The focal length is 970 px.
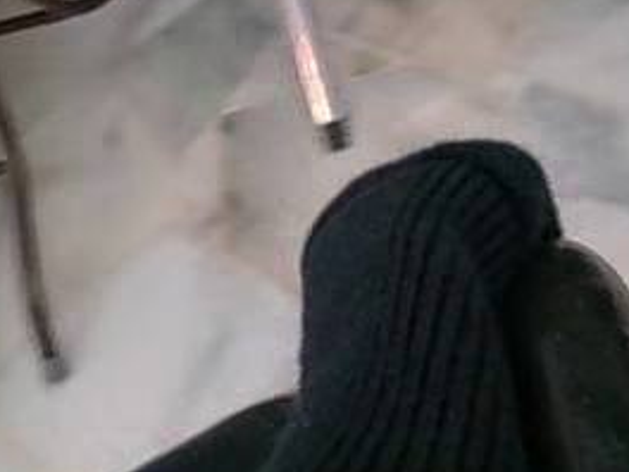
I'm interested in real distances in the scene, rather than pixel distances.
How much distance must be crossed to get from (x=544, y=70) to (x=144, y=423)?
54.2 centimetres

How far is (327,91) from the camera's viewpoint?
1.02 metres

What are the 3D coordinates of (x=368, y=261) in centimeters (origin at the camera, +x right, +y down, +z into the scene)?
(0.4, 0.2, 7.3)

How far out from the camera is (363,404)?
6.4 cm

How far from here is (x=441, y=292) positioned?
69 millimetres

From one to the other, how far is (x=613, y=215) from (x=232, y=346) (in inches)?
15.13

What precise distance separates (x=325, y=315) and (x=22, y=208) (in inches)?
37.53

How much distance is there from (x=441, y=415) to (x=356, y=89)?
1031 mm

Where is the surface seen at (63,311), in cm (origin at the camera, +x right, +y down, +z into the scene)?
(-27.6, 8.2, 105.1)

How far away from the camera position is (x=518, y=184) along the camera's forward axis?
84 mm

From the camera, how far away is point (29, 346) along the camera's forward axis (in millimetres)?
1040

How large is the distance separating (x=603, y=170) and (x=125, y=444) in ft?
1.74

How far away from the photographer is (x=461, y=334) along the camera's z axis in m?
0.07

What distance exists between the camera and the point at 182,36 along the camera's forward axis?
1232 mm

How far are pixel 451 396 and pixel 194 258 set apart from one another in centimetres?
97.2

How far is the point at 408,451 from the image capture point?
62mm

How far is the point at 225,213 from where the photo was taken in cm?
104.6

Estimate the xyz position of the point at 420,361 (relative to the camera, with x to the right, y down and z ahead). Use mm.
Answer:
(7, 8, 65)
